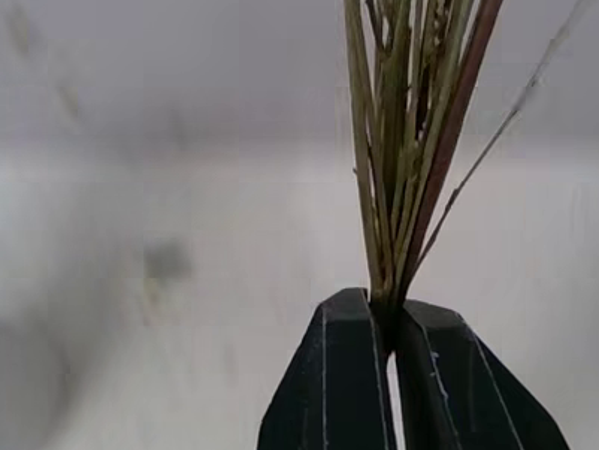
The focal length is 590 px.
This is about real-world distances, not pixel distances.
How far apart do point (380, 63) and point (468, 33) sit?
0.64 inches

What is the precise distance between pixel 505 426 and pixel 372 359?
1.7cm

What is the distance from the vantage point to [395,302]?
0.093 m

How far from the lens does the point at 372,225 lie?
0.089 m

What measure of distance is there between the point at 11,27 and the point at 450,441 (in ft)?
1.355

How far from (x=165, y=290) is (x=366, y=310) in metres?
0.207

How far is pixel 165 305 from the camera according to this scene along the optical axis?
27.7 cm

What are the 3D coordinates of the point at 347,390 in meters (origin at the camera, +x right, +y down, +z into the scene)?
(0.006, 0.019, 0.067)

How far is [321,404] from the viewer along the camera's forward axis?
66 mm

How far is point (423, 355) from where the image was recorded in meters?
0.076

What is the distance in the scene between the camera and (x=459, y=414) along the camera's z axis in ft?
0.212

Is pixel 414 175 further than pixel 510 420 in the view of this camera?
Yes

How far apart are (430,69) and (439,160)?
0.013 meters

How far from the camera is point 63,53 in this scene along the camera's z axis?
0.364 metres

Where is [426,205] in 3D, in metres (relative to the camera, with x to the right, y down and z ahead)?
(0.019, -0.003, 0.087)

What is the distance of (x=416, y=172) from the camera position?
8.7cm

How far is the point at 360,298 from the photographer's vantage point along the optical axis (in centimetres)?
9.5

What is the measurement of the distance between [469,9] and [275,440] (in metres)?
0.063

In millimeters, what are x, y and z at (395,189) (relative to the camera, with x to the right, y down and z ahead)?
(14, -5, 87)
